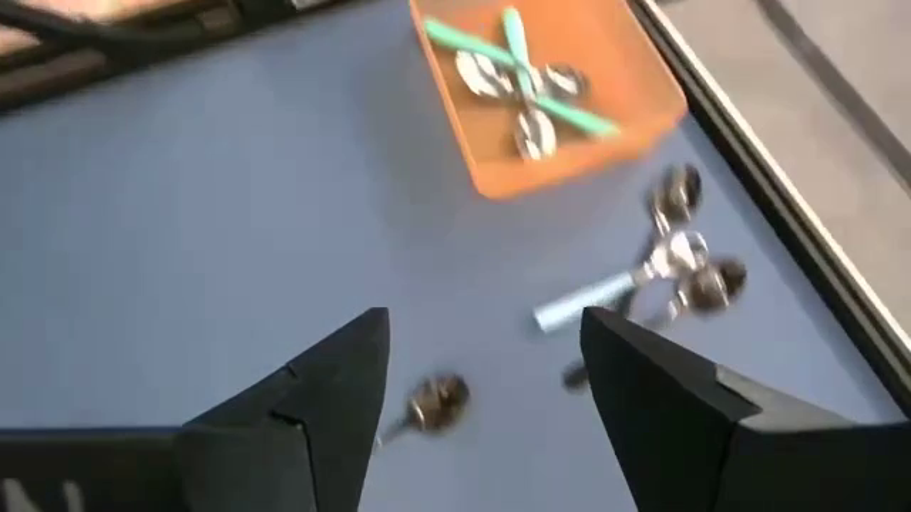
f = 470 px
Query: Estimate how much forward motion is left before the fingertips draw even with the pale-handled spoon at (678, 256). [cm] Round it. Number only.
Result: 27
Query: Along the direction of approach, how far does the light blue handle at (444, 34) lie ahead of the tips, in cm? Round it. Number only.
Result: 43
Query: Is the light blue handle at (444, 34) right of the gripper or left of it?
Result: left
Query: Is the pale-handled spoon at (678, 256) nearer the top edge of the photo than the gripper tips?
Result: yes
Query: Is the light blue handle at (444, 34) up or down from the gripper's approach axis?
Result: up
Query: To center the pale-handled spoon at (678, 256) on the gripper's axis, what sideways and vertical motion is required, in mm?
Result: right: 178, down: 80
